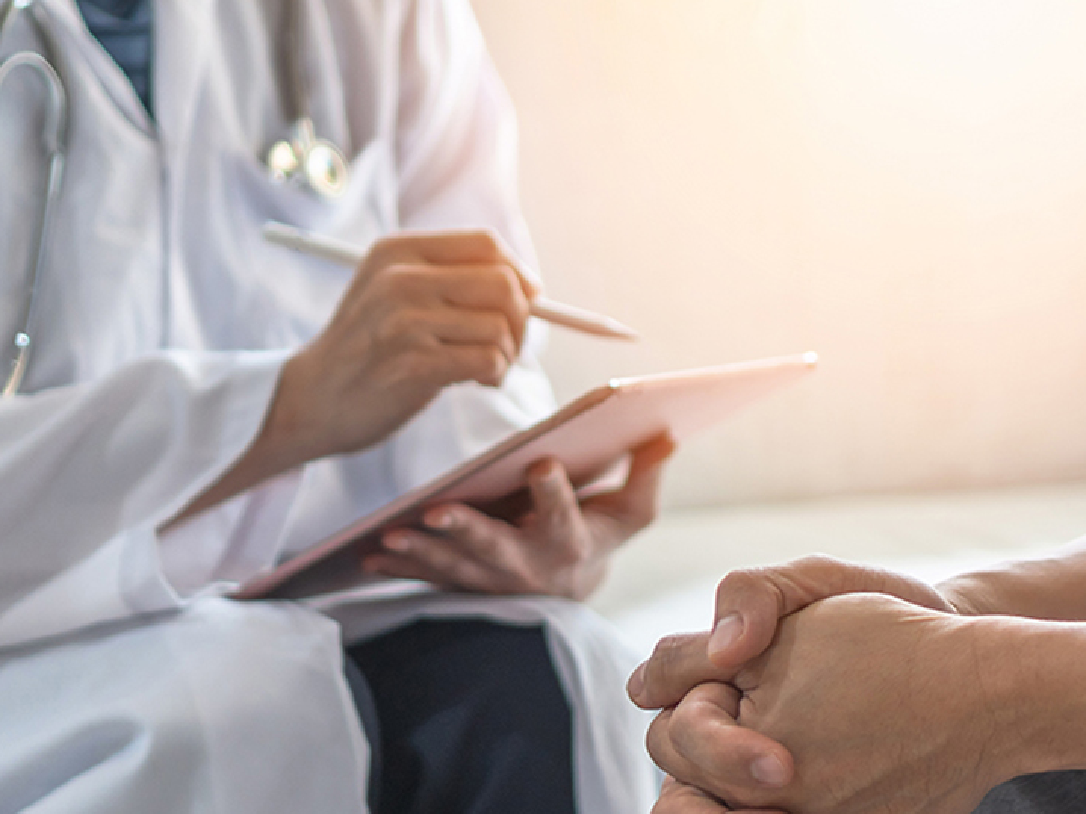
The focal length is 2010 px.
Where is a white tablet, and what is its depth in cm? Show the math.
Position in the image: (551, 436)
Edge pixels: (233, 593), (808, 353)
Size in the image = sqrt((808 - 233)^2 + (593 - 353)^2) = 623 px
Actual size ≈ 23.0 cm
Distance from the camera = focal length * actual size / size in the image = 2010 * 23.0 / 623 = 74.2 cm
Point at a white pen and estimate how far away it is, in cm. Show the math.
Position in the image: (356, 259)
Edge pixels: (265, 229), (636, 338)
Size in the image = sqrt((636 - 265)^2 + (338 - 229)^2) = 387 px
Actual size ≈ 14.8 cm
Distance from the camera = focal length * actual size / size in the image = 2010 * 14.8 / 387 = 76.9 cm
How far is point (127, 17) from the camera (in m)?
0.830
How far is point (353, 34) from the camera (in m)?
0.872
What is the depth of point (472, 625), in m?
0.785
